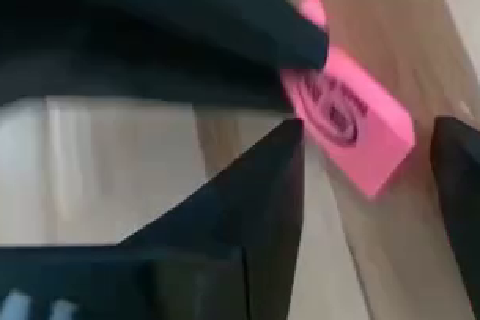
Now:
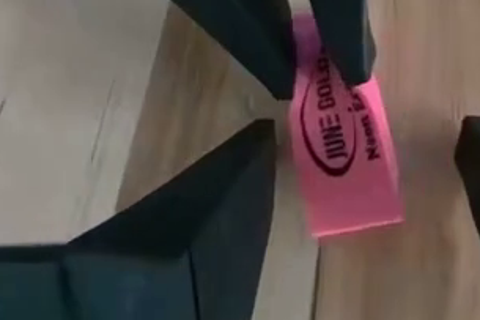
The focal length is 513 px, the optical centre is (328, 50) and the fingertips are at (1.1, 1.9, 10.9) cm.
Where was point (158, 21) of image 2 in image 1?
[191, 124]
